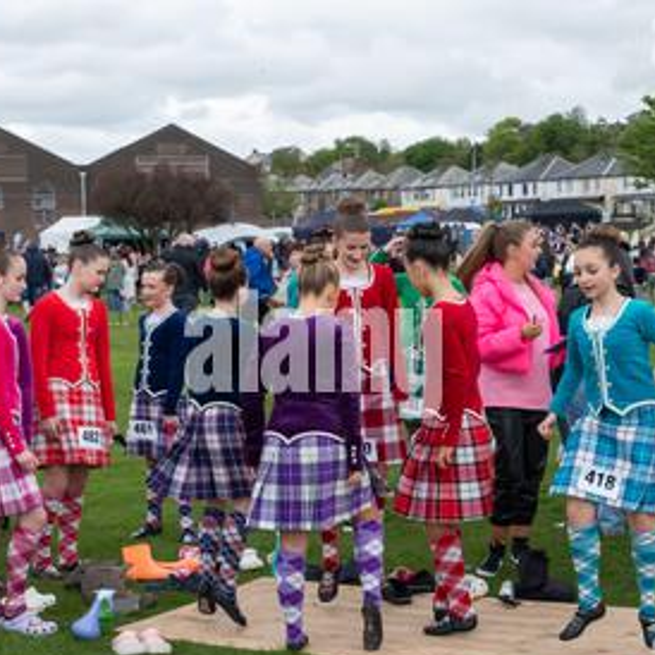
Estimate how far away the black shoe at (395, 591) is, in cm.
828.9
